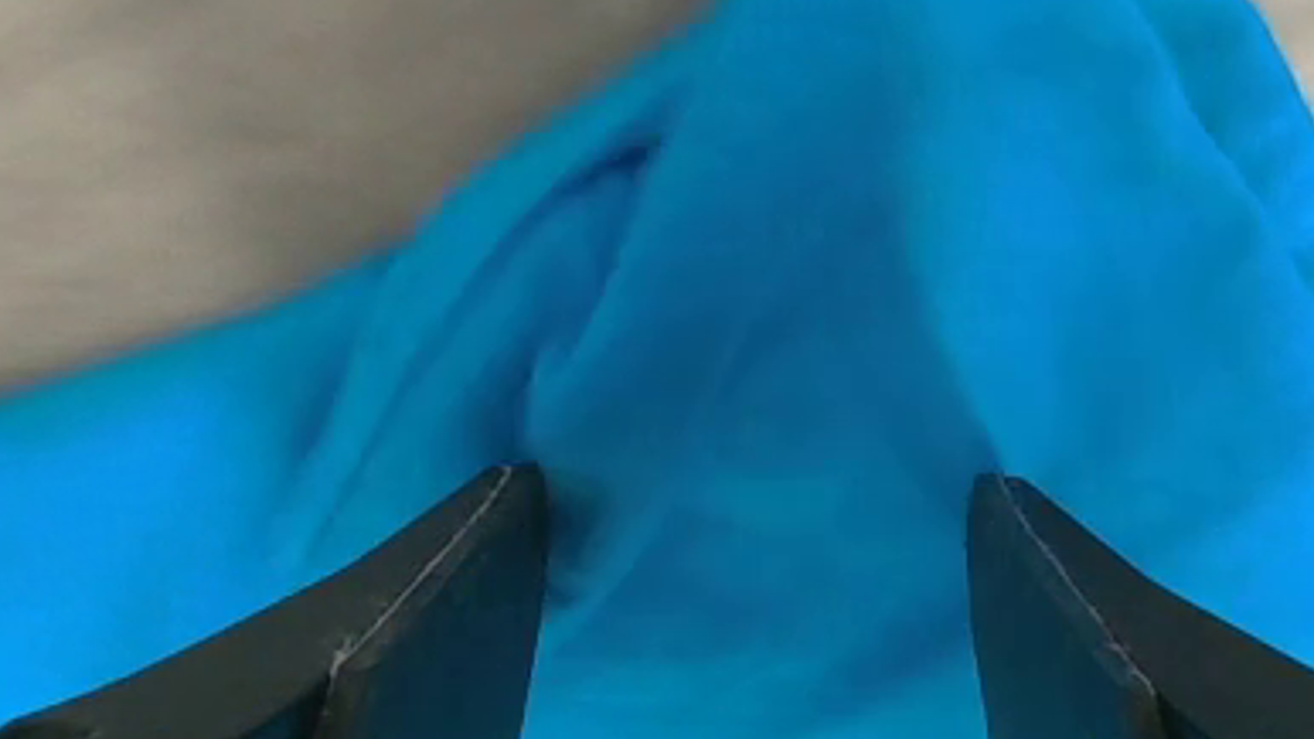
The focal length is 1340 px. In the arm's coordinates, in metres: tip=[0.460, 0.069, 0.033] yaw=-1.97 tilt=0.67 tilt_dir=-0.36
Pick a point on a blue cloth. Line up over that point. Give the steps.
Blue cloth: pixel (978, 195)
Where the gripper would land: (749, 508)
Error right in the picture ≈ 0.024 m
Error up in the picture ≈ 0.035 m
Picture right, in the arm's axes = (cos(yaw), sin(yaw)) = (cos(-1.97), sin(-1.97)) = (-0.389, -0.921)
Picture up, in the arm's axes = (-sin(yaw), cos(yaw)) = (0.921, -0.389)
Move = error right × picture right + error up × picture up = 0.024 × (-0.389, -0.921) + 0.035 × (0.921, -0.389) = (0.023, -0.036) m
New position = tip + move = (0.460, 0.069) + (0.023, -0.036) = (0.483, 0.033) m
Distance to move = √(0.023² + (-0.036)²) = 0.043 m
Lined up to begin with (within 0.02 m)? 0.043 ≥ 0.02, so no
